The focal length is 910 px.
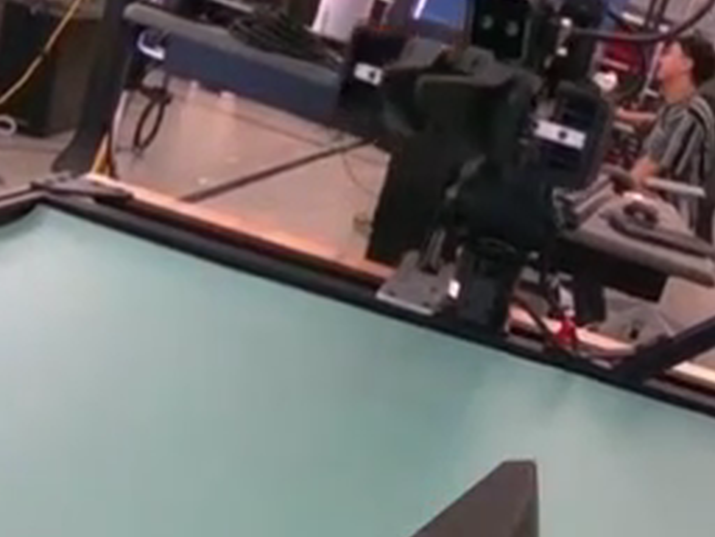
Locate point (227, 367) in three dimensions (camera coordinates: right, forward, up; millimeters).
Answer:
(-80, 609, -65)

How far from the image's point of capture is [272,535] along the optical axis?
1.446ft

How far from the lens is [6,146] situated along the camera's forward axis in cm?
402.6

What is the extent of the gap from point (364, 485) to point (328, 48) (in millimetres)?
861

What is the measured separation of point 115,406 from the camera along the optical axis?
528 millimetres

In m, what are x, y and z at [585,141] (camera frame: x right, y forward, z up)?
(0.140, 0.550, 0.079)

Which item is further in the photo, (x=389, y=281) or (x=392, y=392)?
(x=389, y=281)

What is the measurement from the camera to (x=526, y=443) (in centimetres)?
60.3

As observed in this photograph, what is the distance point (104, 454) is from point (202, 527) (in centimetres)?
7.2

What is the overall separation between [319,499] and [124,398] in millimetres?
132

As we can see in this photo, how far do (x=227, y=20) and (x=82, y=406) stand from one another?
83.9 cm

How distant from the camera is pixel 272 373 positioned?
62.0 centimetres

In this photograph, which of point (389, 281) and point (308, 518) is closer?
point (308, 518)

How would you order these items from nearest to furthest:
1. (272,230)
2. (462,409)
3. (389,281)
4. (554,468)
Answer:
(554,468)
(462,409)
(389,281)
(272,230)

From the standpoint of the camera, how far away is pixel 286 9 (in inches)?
52.70

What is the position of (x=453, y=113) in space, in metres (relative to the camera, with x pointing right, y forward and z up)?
(0.058, 0.537, 0.090)

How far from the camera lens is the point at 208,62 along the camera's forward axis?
117.2 centimetres

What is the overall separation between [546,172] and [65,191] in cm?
45.3

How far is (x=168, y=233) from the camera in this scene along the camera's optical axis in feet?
2.675

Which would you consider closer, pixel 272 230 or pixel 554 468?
pixel 554 468

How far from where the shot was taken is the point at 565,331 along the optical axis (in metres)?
0.786

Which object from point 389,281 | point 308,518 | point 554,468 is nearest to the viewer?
point 308,518

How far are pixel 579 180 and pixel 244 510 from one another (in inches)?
10.84
